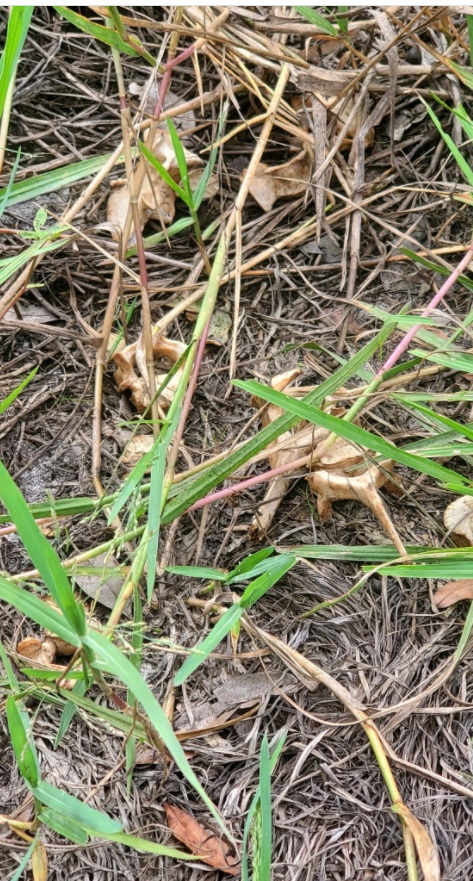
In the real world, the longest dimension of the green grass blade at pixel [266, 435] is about 13.9 cm.
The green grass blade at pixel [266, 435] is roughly 0.7 cm across.
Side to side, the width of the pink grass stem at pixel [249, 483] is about 0.4 cm.
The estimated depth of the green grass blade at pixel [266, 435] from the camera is 51.7 cm.
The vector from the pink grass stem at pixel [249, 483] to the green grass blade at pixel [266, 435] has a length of 2.6 cm.
